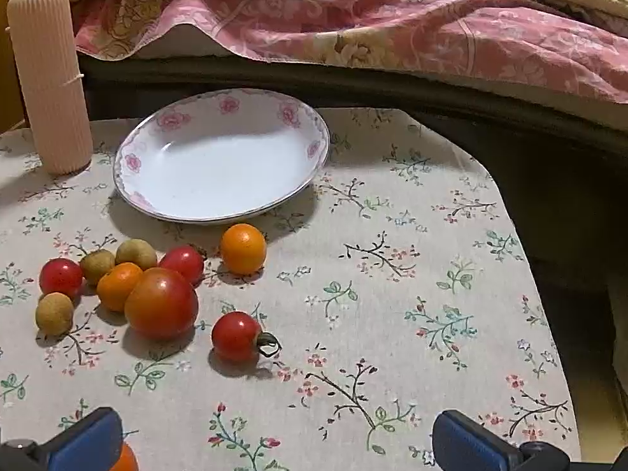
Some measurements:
Operator: Before I do anything, I need to know how wide the orange fruit at pixel x=242, y=244 is. [millimeters]
Robot: 31 mm
Operator: What's the minimum gripper opening that fits around the oval red tomato at pixel x=161, y=310? [millimeters]
Robot: 40 mm
Operator: Need to know the nearer one: the orange fruit at pixel x=242, y=244 or the white plate at pixel x=221, y=155.
Robot: The orange fruit
Operator: Say which is more distant from the camera: the ribbed beige cylinder at pixel x=41, y=23 or the oval red tomato at pixel x=161, y=310.
Robot: The ribbed beige cylinder
